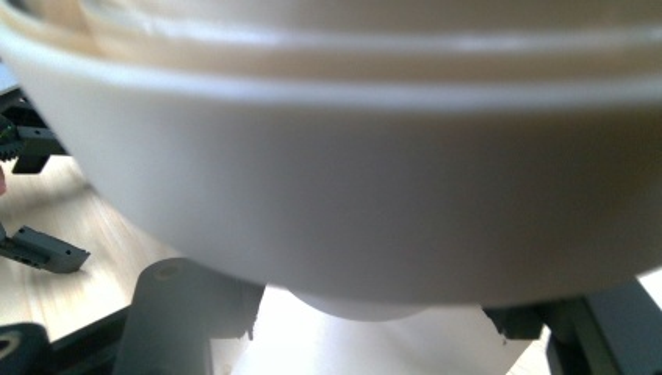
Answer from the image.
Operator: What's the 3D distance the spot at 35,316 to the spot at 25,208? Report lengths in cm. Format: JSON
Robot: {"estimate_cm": 11.9}
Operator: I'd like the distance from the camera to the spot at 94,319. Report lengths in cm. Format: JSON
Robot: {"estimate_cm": 20.4}
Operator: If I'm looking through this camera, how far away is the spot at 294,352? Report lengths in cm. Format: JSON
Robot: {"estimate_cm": 18.1}
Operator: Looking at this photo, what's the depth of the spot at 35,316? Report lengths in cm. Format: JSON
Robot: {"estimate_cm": 20.5}
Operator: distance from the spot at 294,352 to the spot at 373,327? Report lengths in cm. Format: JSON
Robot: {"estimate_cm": 4.6}
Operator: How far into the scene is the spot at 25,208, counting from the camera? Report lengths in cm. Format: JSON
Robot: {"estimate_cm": 27.8}
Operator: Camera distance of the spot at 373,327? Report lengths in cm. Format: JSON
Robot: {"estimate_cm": 19.0}
